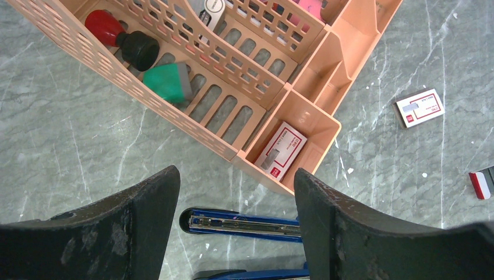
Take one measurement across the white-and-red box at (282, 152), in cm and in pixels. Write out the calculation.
Actual size: about 3.8 cm
Opposite edges: (268, 142), (293, 160)
Size in the image = sqrt((293 - 268)^2 + (160 - 142)^2) = 31 px
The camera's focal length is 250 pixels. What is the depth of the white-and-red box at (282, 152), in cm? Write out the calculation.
Depth = focal length * actual size / size in the image = 250 * 3.8 / 31 = 30.6 cm
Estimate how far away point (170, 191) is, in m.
0.130
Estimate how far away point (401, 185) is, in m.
0.341
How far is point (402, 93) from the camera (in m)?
0.362
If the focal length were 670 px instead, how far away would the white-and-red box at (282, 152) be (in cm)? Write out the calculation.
Depth = focal length * actual size / size in the image = 670 * 3.8 / 31 = 82.1 cm
